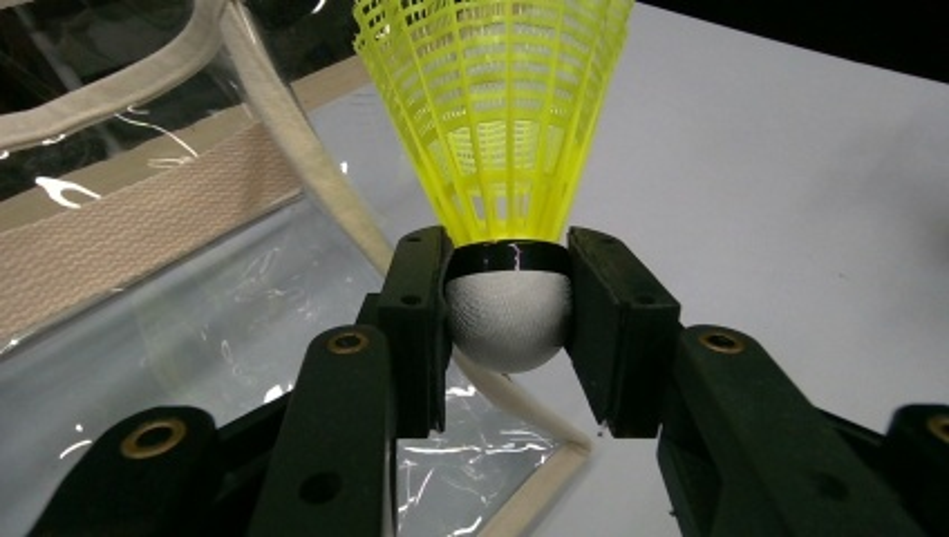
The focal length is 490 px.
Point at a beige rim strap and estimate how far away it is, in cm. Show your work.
Pixel: (88, 251)
Edges: (115, 193), (153, 269)
Size in pixels = sqrt((153 - 115)^2 + (269 - 193)^2) = 85 px
Real size ≈ 2.5 cm
Depth = focal length * real size / size in pixels = 490 * 2.5 / 85 = 14.4 cm
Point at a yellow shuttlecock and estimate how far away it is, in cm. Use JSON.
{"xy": [489, 68], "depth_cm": 8.1}
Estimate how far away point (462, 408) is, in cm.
22.2
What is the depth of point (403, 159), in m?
0.35
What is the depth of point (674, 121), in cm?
38.1
